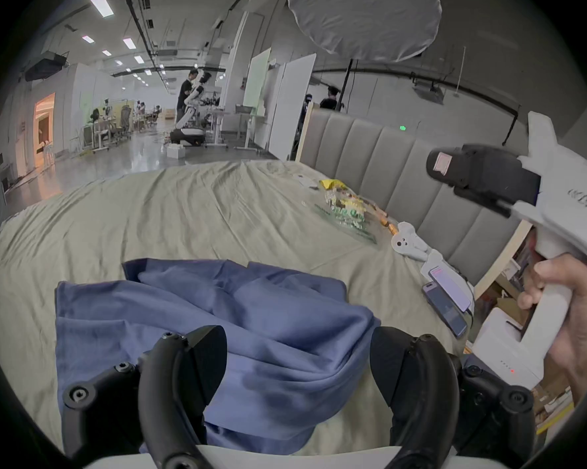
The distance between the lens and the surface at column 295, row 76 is 2.23 meters.
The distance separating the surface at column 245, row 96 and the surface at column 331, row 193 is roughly 4.24 meters.
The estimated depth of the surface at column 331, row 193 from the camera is 0.63 meters.
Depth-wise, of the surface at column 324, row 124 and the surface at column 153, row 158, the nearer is the surface at column 324, row 124.
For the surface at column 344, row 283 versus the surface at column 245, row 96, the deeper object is the surface at column 245, row 96.
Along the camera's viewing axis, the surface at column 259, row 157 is 3.13 meters out.
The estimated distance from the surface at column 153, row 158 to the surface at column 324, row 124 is 2.90 meters.
